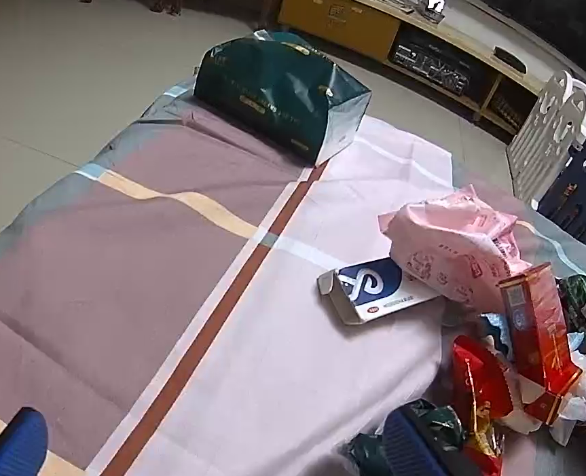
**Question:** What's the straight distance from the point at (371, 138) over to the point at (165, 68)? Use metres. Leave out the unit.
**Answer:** 1.416

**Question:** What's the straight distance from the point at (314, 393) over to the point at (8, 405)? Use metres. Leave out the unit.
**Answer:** 0.172

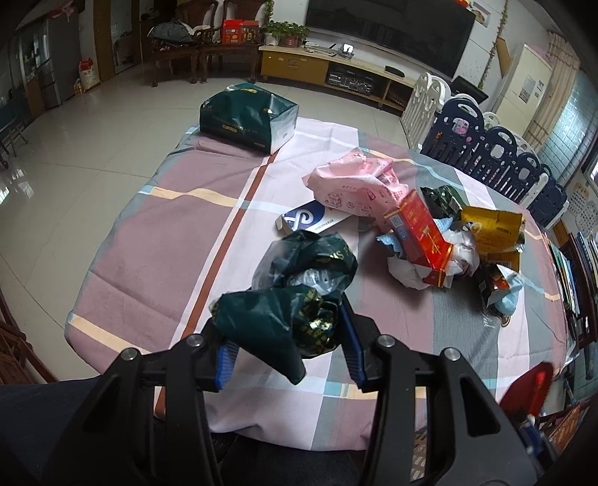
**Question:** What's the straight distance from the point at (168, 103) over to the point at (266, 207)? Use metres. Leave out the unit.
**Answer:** 1.960

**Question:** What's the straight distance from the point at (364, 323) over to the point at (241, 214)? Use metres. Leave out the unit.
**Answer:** 0.219

